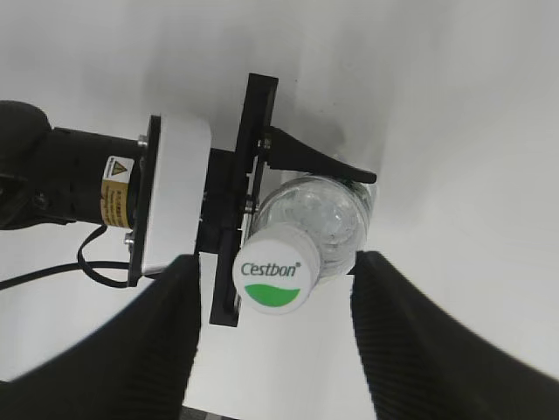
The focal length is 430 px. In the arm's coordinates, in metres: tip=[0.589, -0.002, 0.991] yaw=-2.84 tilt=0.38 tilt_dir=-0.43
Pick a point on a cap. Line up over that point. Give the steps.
Cap: at (272, 280)
Spot straight below the gripper: (313, 234)
Offset right in the image ≈ -0.013 m
Offset up in the image ≈ -0.016 m
Image right, in the arm's axes = (cos(yaw), sin(yaw)) = (cos(-2.84), sin(-2.84)) = (-0.955, -0.297)
Image up, in the arm's axes = (-sin(yaw), cos(yaw)) = (0.297, -0.955)
Move = offset right * image right + offset up * image up = -0.013 * (-0.955, -0.297) + (-0.016) * (0.297, -0.955) = (0.008, 0.019) m
Target = tip + move = (0.589, -0.002) + (0.008, 0.019) = (0.597, 0.017) m
Distance to move = sqrt(0.008^2 + 0.019^2) = 0.021 m
Lined up to begin with (within 0.02 m)? 0.021 >= 0.02, so no
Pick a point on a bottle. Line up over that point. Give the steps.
Bottle: at (319, 214)
Spot straight below the gripper: (313, 234)
Offset right in the image ≈ -0.008 m
Offset up in the image ≈ -0.004 m
Image right, in the arm's axes = (cos(yaw), sin(yaw)) = (cos(-2.84), sin(-2.84)) = (-0.955, -0.297)
Image up, in the arm's axes = (-sin(yaw), cos(yaw)) = (0.297, -0.955)
Move = offset right * image right + offset up * image up = -0.008 * (-0.955, -0.297) + (-0.004) * (0.297, -0.955) = (0.006, 0.006) m
Target = tip + move = (0.589, -0.002) + (0.006, 0.006) = (0.595, 0.004) m
Distance to move = sqrt(0.006^2 + 0.006^2) = 0.008 m
Lined up to begin with (within 0.02 m)? 0.008 < 0.02, so yes
